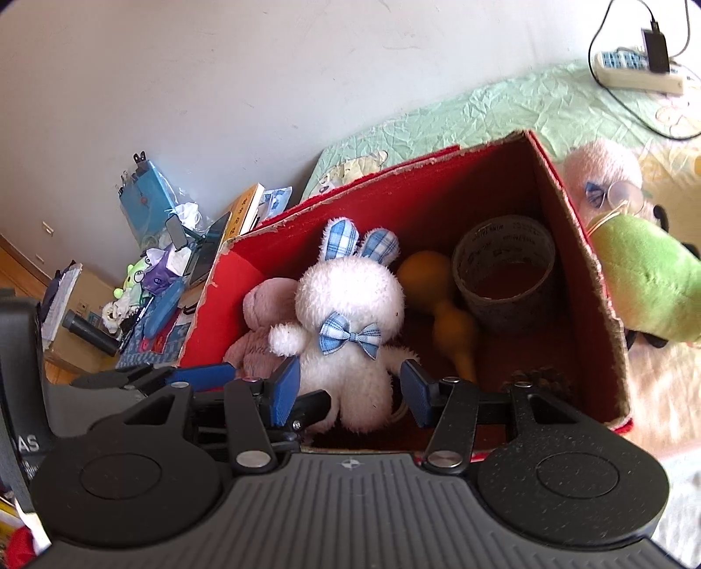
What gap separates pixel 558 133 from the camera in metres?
0.333

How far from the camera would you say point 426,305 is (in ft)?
0.852

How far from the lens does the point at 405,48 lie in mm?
466

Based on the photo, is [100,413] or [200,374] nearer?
[100,413]

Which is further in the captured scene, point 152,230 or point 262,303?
point 152,230

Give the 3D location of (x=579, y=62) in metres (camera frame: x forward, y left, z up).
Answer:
(0.381, -0.417, 0.406)

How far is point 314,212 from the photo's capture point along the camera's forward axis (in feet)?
0.877

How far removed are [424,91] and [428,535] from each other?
25.53 inches

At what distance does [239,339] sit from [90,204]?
112.5 centimetres

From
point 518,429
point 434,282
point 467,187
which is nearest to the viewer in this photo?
point 518,429

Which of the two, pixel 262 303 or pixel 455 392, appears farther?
pixel 262 303

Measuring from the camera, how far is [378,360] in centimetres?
21.1

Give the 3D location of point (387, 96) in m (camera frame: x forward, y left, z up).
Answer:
(0.555, -0.068, 0.361)

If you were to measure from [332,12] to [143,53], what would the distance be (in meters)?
0.434

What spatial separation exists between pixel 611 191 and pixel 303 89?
0.579 m

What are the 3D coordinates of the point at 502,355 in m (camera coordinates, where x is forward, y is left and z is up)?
(0.225, -0.114, -0.054)

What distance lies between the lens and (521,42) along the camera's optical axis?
0.402 meters

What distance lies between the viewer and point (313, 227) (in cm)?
28.3

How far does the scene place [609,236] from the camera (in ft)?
0.510

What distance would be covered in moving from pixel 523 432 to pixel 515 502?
2.2cm

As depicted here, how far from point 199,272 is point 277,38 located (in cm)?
46.8

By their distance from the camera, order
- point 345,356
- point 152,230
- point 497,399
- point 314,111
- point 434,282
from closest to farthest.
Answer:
point 497,399
point 345,356
point 434,282
point 314,111
point 152,230

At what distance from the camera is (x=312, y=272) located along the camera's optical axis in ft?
0.712
